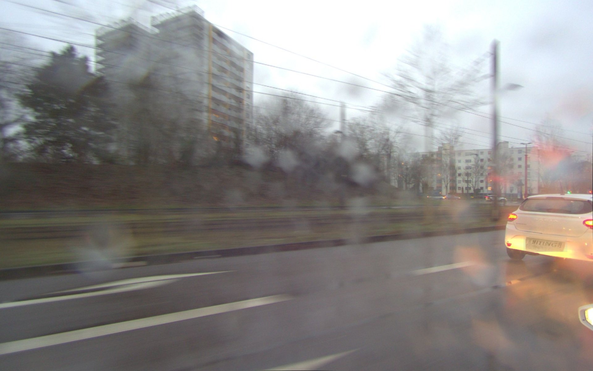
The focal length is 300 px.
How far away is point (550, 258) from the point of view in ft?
16.6

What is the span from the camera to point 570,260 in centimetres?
528

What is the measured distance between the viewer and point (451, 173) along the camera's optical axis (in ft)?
107

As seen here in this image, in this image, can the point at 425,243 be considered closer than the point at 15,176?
Yes

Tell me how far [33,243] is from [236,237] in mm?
4222

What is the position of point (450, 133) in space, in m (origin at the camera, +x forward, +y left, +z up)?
(32.12, -16.00, 5.50)

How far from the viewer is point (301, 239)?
26.2 ft

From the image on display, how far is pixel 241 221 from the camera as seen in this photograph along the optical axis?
11.3 metres

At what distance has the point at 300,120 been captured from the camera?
21.8 meters

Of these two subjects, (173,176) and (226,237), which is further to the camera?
(173,176)

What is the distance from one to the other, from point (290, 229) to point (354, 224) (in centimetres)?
329

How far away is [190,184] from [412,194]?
36.1 m

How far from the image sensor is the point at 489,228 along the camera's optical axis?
6381 mm

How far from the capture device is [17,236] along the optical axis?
724cm

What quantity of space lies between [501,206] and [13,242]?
1033cm

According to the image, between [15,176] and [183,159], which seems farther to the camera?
[183,159]

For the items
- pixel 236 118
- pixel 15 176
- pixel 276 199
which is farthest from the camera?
pixel 236 118

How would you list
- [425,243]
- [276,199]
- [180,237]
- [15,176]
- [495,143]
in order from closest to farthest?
[180,237]
[425,243]
[495,143]
[15,176]
[276,199]

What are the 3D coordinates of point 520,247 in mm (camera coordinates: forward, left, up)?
(5838, -4265, -1104)

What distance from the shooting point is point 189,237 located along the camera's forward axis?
24.5 feet

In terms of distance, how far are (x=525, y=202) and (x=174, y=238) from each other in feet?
25.3

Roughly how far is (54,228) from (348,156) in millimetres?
44960

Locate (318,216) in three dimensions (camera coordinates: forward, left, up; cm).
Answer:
(1396, -90, -126)
